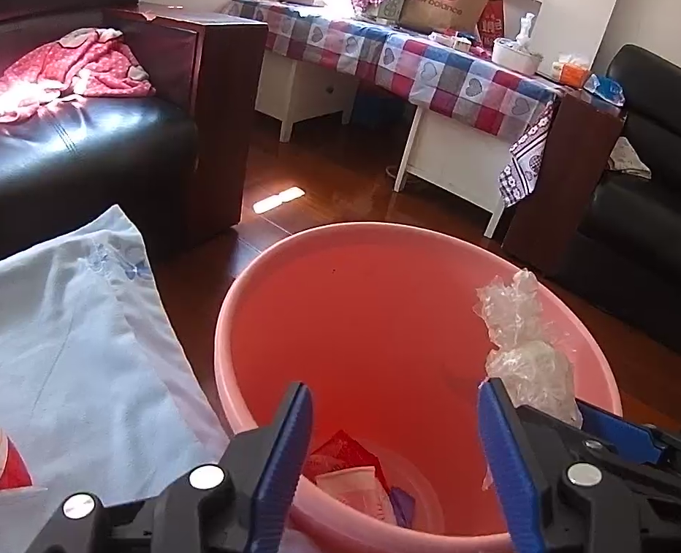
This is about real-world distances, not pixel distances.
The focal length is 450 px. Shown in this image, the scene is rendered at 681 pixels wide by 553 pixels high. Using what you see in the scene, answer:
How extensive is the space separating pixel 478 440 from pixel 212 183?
87.1cm

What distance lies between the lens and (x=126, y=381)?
211mm

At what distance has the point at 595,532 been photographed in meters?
0.057

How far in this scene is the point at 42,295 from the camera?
0.243 metres

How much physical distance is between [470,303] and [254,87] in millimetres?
831

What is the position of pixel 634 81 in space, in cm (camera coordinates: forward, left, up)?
(127.2, -104.7, 72.6)

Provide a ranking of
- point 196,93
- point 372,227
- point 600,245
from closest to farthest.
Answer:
1. point 372,227
2. point 196,93
3. point 600,245

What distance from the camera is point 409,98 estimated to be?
1.333 meters

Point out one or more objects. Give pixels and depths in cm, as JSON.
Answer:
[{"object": "checkered table", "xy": [424, 68], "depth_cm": 126.0}, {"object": "pink plastic basin", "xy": [402, 294], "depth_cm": 33.0}, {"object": "pale blue cloth", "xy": [58, 367], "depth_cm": 21.3}]

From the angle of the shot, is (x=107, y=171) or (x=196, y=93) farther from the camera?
(x=196, y=93)

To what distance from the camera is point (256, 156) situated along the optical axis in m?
1.576

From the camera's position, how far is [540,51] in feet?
4.882

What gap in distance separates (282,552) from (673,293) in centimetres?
131.4

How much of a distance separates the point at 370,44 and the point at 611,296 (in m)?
1.097

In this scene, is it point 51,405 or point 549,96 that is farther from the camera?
point 549,96

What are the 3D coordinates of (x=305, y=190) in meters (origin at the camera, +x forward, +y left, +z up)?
(1.447, 0.116, 0.279)

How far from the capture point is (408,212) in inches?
57.09

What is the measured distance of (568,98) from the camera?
3.373ft
